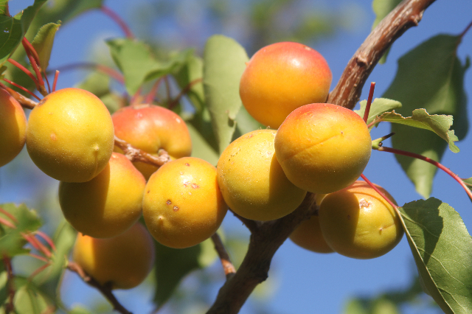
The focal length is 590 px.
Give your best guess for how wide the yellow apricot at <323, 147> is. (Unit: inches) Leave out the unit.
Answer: 1.5
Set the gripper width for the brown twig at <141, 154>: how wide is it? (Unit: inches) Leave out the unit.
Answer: 0.2
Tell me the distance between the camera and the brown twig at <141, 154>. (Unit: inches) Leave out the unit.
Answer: 11.6
